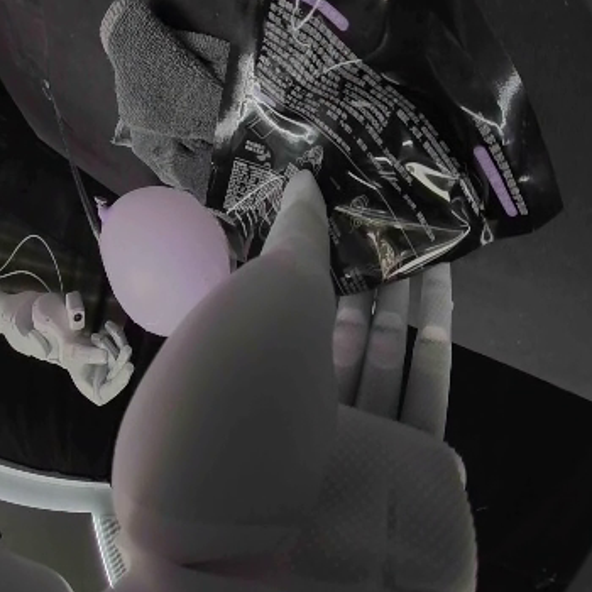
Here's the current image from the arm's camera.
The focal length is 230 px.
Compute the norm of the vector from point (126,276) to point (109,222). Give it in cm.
About 5.6 centimetres.
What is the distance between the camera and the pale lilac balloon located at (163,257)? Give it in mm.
218 millimetres.
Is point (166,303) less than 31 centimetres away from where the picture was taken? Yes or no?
Yes
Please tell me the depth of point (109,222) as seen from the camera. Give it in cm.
Roughly 19.9 centimetres from the viewpoint.
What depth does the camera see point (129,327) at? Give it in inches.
It's 40.7 inches away.
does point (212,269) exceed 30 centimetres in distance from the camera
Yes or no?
No
